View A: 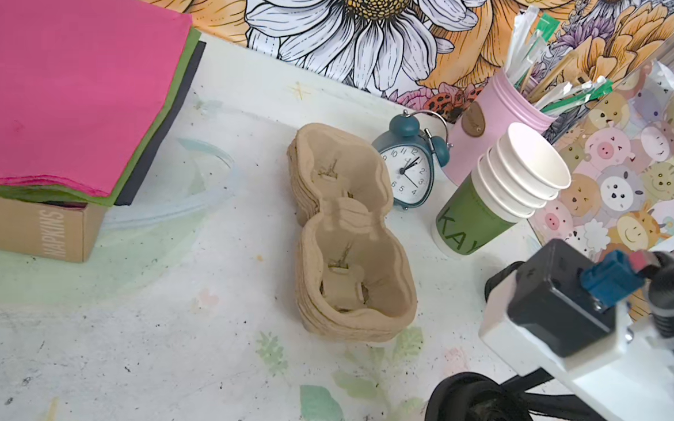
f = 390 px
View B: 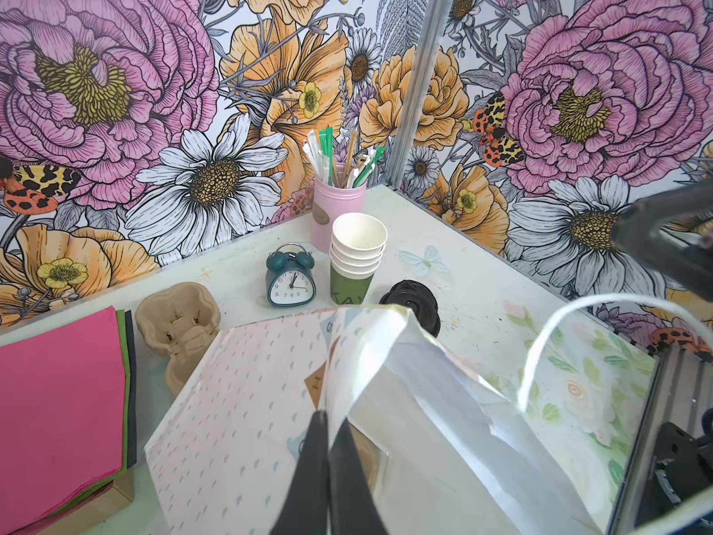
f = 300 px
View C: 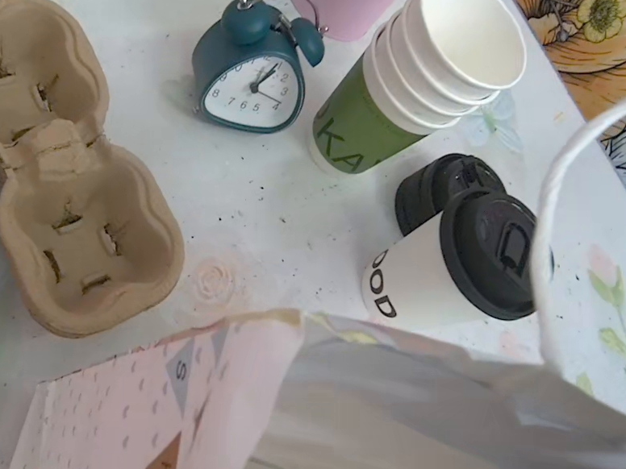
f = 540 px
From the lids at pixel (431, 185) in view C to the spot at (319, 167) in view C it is 3.9 inches.
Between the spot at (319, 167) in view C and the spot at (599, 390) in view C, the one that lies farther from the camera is the spot at (599, 390) in view C.
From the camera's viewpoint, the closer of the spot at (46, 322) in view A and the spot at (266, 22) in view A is the spot at (46, 322) in view A.
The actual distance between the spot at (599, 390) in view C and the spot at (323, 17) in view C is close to 17.2 inches.
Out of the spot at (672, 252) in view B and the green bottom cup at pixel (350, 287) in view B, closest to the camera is the spot at (672, 252) in view B.
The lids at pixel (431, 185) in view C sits 20.3 inches from the camera.
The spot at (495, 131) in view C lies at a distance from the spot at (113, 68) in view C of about 17.0 inches.
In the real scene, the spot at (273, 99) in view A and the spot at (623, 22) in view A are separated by 24.5 inches, point to point.
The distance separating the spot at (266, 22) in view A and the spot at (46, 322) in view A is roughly 17.1 inches.
